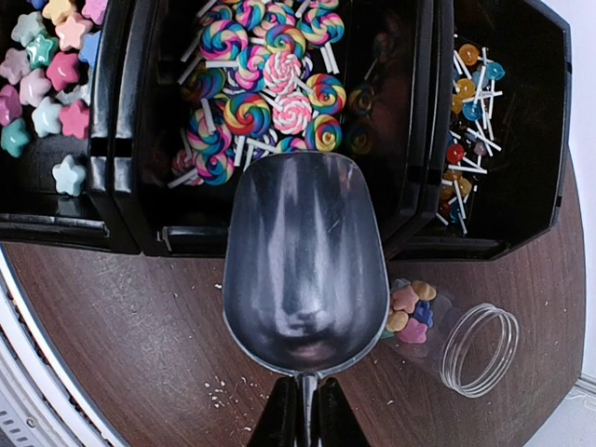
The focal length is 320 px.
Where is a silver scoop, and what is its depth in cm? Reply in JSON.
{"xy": [307, 286], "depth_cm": 9.9}
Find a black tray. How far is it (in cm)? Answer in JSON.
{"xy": [35, 214], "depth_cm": 12.5}
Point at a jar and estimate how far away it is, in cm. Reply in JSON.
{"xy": [462, 344], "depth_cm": 17.3}
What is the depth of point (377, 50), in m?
0.141
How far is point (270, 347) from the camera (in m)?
0.093
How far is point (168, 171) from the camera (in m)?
0.153
